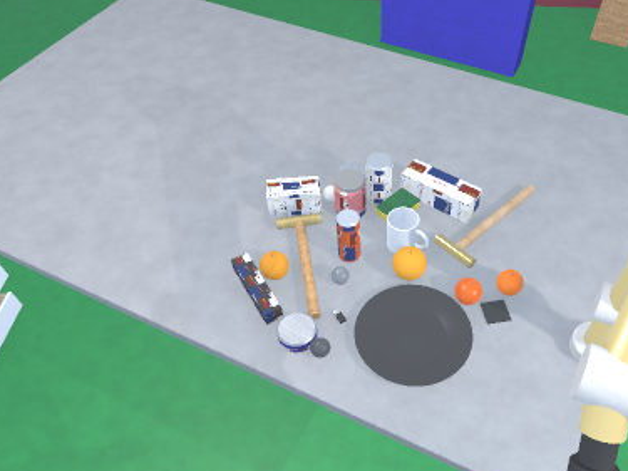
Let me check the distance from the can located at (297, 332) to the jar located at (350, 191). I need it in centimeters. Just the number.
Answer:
37
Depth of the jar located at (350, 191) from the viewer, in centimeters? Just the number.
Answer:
136
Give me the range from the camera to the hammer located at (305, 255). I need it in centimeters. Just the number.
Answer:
134
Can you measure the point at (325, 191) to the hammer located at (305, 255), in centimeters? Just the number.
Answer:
20
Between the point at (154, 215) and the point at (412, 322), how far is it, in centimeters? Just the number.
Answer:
72
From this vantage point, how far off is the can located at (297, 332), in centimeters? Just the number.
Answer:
120
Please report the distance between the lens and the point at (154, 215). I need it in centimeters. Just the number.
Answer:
150
